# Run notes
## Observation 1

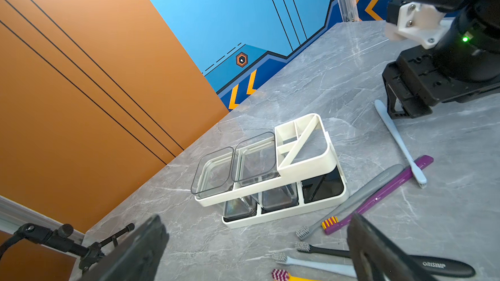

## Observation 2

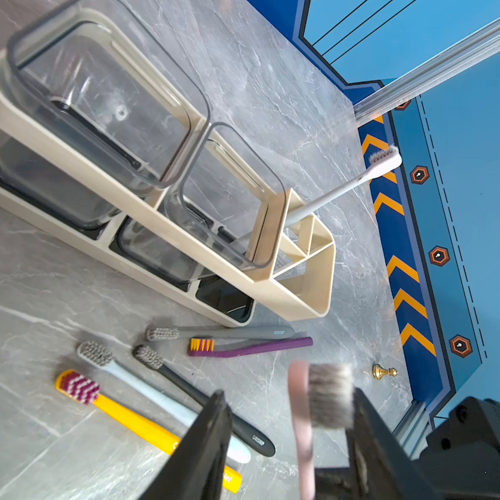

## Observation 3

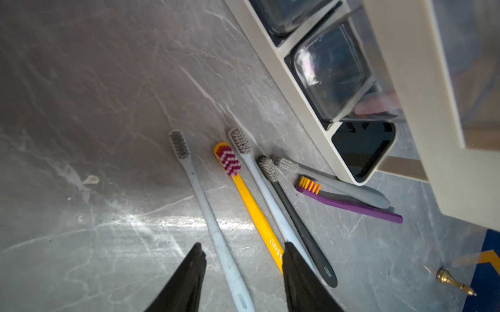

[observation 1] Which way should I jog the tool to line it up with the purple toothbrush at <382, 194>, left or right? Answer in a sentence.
The purple toothbrush at <382, 194> is positioned to the gripper's right.
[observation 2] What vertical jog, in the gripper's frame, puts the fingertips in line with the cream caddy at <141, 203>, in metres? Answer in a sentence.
The up/down move of the end effector in its own frame that lines it up with the cream caddy at <141, 203> is 0.041 m up.
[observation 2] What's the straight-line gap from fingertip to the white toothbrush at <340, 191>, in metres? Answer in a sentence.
The white toothbrush at <340, 191> sits 0.159 m from the gripper's fingertips.
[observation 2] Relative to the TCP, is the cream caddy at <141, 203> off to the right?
nope
